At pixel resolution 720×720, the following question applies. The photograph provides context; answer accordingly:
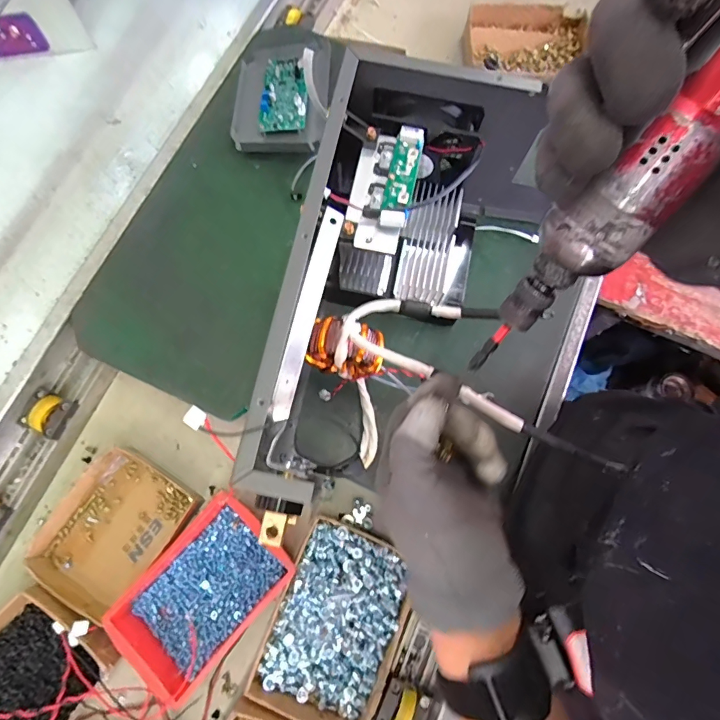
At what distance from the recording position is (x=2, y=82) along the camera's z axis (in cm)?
64.2

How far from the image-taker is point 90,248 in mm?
583

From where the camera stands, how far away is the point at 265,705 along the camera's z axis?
491mm

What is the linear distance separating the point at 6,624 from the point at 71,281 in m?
0.444

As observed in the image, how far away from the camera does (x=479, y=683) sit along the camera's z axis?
8.65 inches

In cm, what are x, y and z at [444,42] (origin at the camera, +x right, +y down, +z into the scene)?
(16.0, -60.0, 80.0)

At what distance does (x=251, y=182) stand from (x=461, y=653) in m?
0.592

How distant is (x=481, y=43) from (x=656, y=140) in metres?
0.807

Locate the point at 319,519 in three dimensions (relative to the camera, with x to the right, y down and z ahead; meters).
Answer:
(-0.052, 0.203, 0.539)

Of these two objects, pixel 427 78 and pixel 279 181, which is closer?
pixel 427 78

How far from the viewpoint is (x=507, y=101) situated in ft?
1.409

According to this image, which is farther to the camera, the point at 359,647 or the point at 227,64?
the point at 227,64

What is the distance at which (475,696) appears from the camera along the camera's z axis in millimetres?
222

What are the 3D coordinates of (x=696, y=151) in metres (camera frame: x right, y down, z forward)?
(0.113, -0.070, 0.142)

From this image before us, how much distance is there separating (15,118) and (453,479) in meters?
0.801

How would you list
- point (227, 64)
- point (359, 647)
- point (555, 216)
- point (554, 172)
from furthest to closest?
point (227, 64) → point (359, 647) → point (555, 216) → point (554, 172)

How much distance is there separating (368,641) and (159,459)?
14.31 inches

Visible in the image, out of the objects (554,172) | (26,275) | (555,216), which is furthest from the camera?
(26,275)

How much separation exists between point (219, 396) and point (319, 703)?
0.394 meters

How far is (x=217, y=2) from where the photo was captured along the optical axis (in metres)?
0.691

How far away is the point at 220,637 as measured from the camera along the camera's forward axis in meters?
0.528

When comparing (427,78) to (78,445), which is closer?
(427,78)

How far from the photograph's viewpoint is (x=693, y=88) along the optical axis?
138 millimetres
